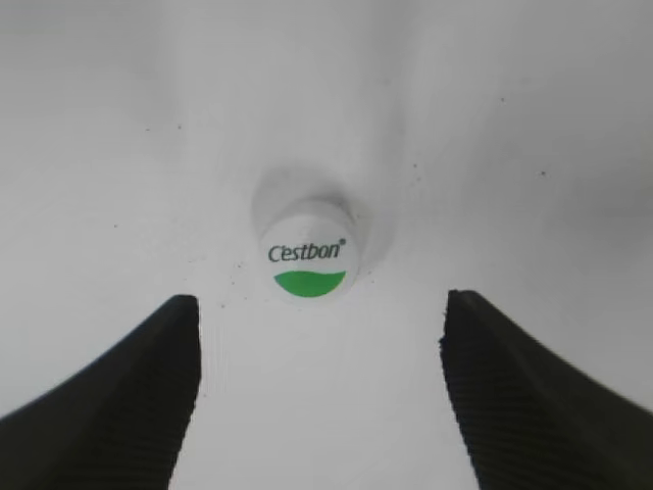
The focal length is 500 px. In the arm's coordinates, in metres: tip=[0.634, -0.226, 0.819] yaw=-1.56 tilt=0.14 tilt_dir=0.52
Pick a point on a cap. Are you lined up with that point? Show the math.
Cap: pixel (307, 258)
Going straight down, the gripper lands at: (326, 303)
Offset right in the picture ≈ -0.005 m
Offset up in the picture ≈ 0.013 m
Picture right, in the arm's axes = (cos(yaw), sin(yaw)) = (cos(-1.56), sin(-1.56)) = (0.011, -1.000)
Picture up, in the arm's axes = (-sin(yaw), cos(yaw)) = (1.000, 0.011)
Move = offset right × picture right + offset up × picture up = -0.005 × (0.011, -1.000) + 0.013 × (1.000, 0.011) = (0.013, 0.005) m
Target = tip + move = (0.634, -0.226) + (0.013, 0.005) = (0.647, -0.221) m
Distance to move = √(0.013² + 0.005²) = 0.014 m
Lined up (within 0.02 m)? 0.014 < 0.02, so yes
